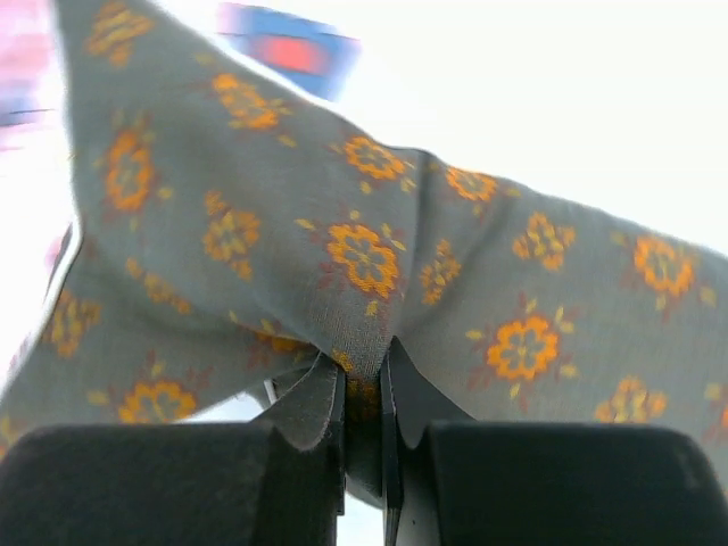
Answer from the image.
Of pixel [617, 159] and pixel [666, 364], which one is farther from the camera?
Answer:
Pixel [617, 159].
Pixel [686, 212] further away than pixel [658, 306]?
Answer:
Yes.
please estimate depth for pixel [371, 407]
Roughly is fine.
Answer:
10 centimeters.
